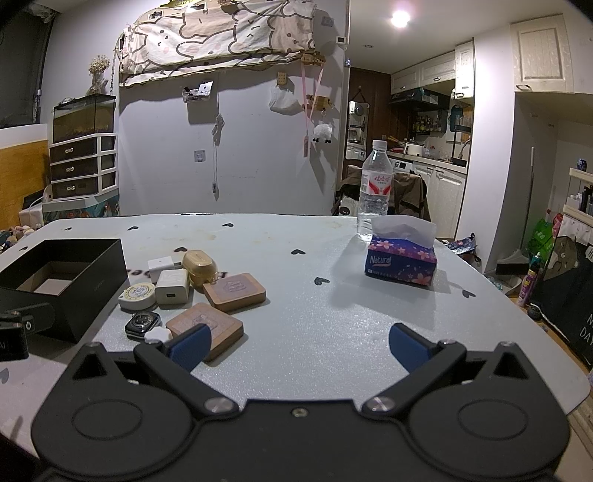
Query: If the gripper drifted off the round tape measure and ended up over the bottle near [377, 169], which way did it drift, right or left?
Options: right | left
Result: right
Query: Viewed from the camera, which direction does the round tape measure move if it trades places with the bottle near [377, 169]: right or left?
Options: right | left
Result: right
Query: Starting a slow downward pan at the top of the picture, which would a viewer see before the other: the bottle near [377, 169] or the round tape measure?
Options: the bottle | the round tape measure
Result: the bottle
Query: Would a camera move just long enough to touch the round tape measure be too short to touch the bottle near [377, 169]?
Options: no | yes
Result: yes
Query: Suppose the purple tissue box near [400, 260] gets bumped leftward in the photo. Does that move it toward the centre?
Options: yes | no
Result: yes
